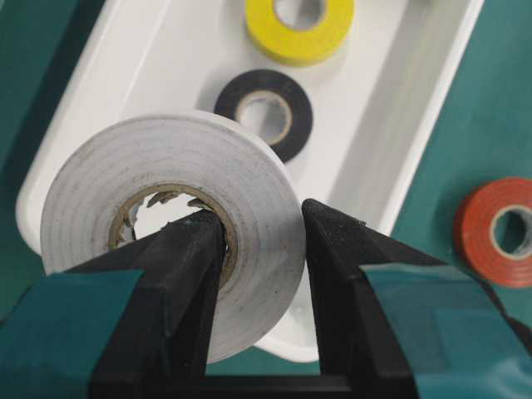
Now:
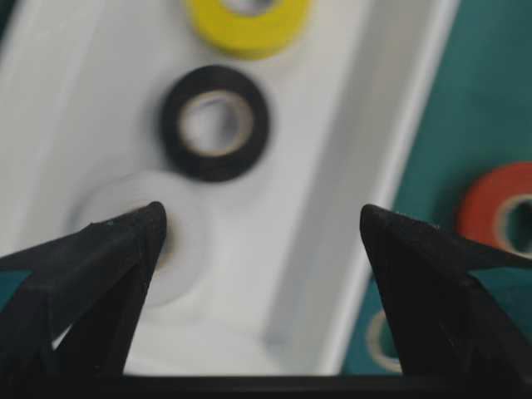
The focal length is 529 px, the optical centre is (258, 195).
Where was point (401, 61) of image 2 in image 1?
[424, 81]
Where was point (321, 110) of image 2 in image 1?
[351, 115]
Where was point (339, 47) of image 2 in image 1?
[372, 63]
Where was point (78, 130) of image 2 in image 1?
[142, 111]
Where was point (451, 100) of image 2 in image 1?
[463, 119]
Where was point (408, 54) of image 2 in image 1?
[431, 76]
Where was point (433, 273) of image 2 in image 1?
on the gripper
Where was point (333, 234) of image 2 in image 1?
hidden
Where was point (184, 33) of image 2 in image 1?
[241, 38]
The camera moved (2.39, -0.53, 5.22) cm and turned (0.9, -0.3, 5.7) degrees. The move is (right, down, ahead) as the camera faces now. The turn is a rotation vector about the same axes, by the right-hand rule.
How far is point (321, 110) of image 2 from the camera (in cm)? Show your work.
In image 1: (351, 115)
Lens distortion: small
With the camera's turn undone = (351, 115) rotated by (-0.9, 0.3, -5.7) degrees = (346, 114)
Shift in x = 346 - 321 = 25 px
Pixels from centre = 346 - 258 = 88 px
Depth = (focal length * move right - pixels from centre * move ahead) / shift = (529 * 2.39 - 88 * 5.22) / 25 = (1264.31 - 459.36) / 25 = 804.95 / 25 = 32.2 cm
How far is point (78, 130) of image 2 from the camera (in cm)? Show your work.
In image 1: (142, 111)
Lens distortion: small
With the camera's turn undone = (142, 111) rotated by (-0.9, 0.3, -5.7) degrees = (138, 131)
Shift in x = 138 - 78 = 60 px
Pixels from centre = 138 - 258 = -120 px
Depth = (focal length * move right - pixels from centre * move ahead) / shift = (529 * 2.39 - (-120) * 5.22) / 60 = (1264.31 - (-626.4)) / 60 = 1890.71 / 60 = 31.5 cm
